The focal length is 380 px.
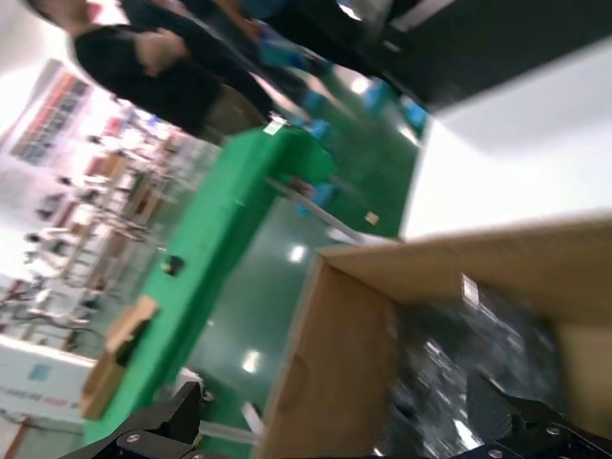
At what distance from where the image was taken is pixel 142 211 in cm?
623.7

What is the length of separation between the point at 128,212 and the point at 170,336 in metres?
5.64

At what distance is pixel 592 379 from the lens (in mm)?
277

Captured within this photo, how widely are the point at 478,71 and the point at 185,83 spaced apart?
61.22 inches

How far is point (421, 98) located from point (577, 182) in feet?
0.84

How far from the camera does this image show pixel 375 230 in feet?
5.65

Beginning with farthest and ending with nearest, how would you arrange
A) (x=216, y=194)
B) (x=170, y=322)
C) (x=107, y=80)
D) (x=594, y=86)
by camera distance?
(x=107, y=80)
(x=216, y=194)
(x=170, y=322)
(x=594, y=86)

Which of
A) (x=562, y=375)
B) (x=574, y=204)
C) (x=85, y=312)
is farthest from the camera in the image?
(x=85, y=312)

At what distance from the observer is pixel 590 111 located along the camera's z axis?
1.283ft

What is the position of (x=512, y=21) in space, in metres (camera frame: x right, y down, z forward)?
(0.231, -0.230, 0.413)

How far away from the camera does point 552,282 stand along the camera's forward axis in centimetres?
23.8

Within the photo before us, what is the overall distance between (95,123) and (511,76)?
657.5cm

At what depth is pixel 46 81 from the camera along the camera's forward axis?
544.8 centimetres

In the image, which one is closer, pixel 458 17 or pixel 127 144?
pixel 458 17

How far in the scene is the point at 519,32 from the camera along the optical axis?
42.2 centimetres

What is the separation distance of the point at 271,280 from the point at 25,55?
5.61 m

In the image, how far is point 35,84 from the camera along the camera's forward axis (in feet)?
17.69

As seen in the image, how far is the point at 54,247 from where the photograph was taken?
5.64 meters

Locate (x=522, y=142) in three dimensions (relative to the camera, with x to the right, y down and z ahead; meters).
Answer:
(0.256, -0.100, 0.436)

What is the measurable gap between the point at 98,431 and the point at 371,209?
137.4cm

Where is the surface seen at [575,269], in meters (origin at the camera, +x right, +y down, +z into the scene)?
(0.156, 0.024, 0.213)

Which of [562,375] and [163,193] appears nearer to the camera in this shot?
[562,375]

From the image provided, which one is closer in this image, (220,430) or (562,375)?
(562,375)
